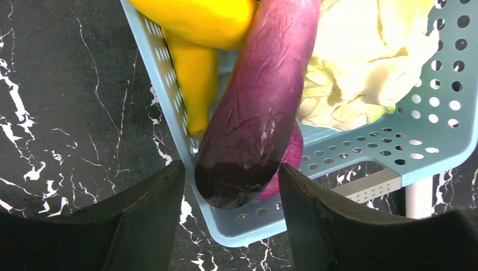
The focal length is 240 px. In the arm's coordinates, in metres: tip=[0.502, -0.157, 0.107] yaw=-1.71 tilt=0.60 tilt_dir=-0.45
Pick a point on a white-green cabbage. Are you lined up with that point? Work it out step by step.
White-green cabbage: at (361, 62)
Spot straight below the gripper: (230, 166)
Gap right in the image ~ 0.079 m
Gap up in the image ~ 0.062 m
Image right, in the arm's axes = (cos(yaw), sin(yaw)) = (cos(-1.71), sin(-1.71)) = (-0.139, -0.990)
Image up, in the arm's axes = (-sin(yaw), cos(yaw)) = (0.990, -0.139)
Move = gap right * image right + gap up * image up = 0.079 * (-0.139, -0.990) + 0.062 * (0.990, -0.139) = (0.050, -0.087) m
New position = tip + move = (0.502, -0.157) + (0.050, -0.087) = (0.552, -0.244) m
Distance to move = sqrt(0.050**2 + (-0.087)**2) = 0.100 m
Lined up (within 0.02 m)? 0.100 >= 0.02, so no
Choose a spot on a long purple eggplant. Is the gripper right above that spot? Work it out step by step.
Long purple eggplant: at (259, 101)
Spot straight below the gripper: (230, 166)
Gap right in the image ~ 0.009 m
Gap up in the image ~ 0.043 m
Image right, in the arm's axes = (cos(yaw), sin(yaw)) = (cos(-1.71), sin(-1.71)) = (-0.139, -0.990)
Image up, in the arm's axes = (-sin(yaw), cos(yaw)) = (0.990, -0.139)
Move = gap right * image right + gap up * image up = 0.009 * (-0.139, -0.990) + 0.043 * (0.990, -0.139) = (0.041, -0.015) m
New position = tip + move = (0.502, -0.157) + (0.041, -0.015) = (0.543, -0.172) m
Distance to move = sqrt(0.041**2 + (-0.015)**2) = 0.044 m
Lined up (within 0.02 m)? 0.044 >= 0.02, so no
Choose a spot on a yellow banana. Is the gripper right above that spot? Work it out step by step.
Yellow banana: at (197, 79)
Spot straight below the gripper: (230, 166)
Gap right in the image ~ -0.016 m
Gap up in the image ~ 0.049 m
Image right, in the arm's axes = (cos(yaw), sin(yaw)) = (cos(-1.71), sin(-1.71)) = (-0.139, -0.990)
Image up, in the arm's axes = (-sin(yaw), cos(yaw)) = (0.990, -0.139)
Move = gap right * image right + gap up * image up = -0.016 * (-0.139, -0.990) + 0.049 * (0.990, -0.139) = (0.051, 0.009) m
New position = tip + move = (0.502, -0.157) + (0.051, 0.009) = (0.553, -0.148) m
Distance to move = sqrt(0.051**2 + 0.009**2) = 0.052 m
Lined up (within 0.02 m)? 0.052 >= 0.02, so no
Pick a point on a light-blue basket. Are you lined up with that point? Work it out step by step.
Light-blue basket: at (439, 147)
Spot straight below the gripper: (230, 166)
Gap right in the image ~ 0.173 m
Gap up in the image ~ -0.003 m
Image right, in the arm's axes = (cos(yaw), sin(yaw)) = (cos(-1.71), sin(-1.71)) = (-0.139, -0.990)
Image up, in the arm's axes = (-sin(yaw), cos(yaw)) = (0.990, -0.139)
Move = gap right * image right + gap up * image up = 0.173 * (-0.139, -0.990) + (-0.003) * (0.990, -0.139) = (-0.027, -0.171) m
New position = tip + move = (0.502, -0.157) + (-0.027, -0.171) = (0.475, -0.328) m
Distance to move = sqrt((-0.027)**2 + (-0.171)**2) = 0.173 m
Lined up (within 0.02 m)? 0.173 >= 0.02, so no
